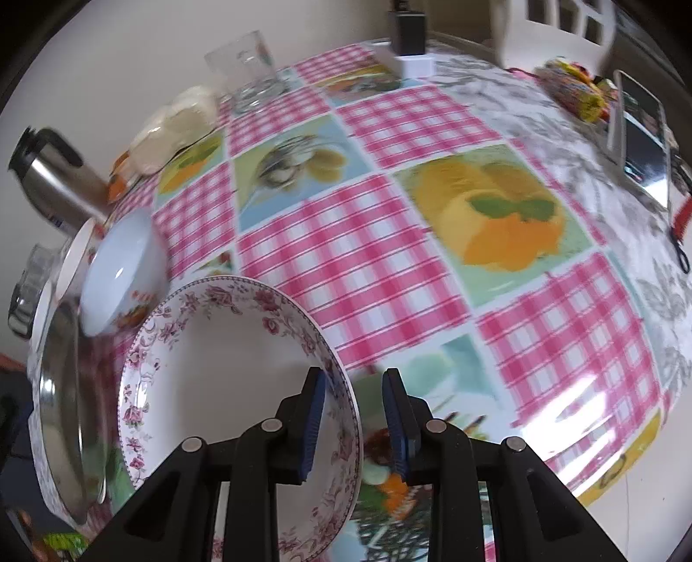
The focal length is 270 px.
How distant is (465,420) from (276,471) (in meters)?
0.096

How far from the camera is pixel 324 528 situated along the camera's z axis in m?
0.081

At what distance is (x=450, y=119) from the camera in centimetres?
20.6

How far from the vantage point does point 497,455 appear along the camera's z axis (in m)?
0.059

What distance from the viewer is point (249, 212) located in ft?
0.673

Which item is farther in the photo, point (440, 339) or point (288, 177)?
point (288, 177)

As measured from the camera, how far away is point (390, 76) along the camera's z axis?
26.8 cm

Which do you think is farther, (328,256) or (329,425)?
(328,256)

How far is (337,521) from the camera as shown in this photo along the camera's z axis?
0.078 metres

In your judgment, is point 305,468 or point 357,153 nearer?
point 305,468

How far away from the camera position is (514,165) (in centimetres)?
16.9

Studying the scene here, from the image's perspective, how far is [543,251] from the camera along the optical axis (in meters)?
0.136

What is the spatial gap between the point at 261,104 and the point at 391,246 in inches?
12.30

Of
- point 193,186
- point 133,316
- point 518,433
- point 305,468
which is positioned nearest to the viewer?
point 305,468

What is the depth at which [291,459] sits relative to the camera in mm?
63

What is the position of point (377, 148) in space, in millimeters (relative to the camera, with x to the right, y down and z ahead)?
(26, -111, 203)

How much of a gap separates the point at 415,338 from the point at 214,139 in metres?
0.345

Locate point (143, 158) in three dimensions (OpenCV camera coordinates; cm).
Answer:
(-29.6, -18.9, 28.0)

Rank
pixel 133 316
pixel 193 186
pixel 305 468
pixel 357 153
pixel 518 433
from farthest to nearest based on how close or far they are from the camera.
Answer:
pixel 193 186
pixel 357 153
pixel 133 316
pixel 518 433
pixel 305 468

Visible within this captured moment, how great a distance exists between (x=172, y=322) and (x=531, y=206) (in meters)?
0.263

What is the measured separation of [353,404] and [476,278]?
98 millimetres

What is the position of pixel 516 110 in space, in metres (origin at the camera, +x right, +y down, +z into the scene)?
(0.179, -0.189, 0.200)

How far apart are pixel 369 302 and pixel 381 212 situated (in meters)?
0.063
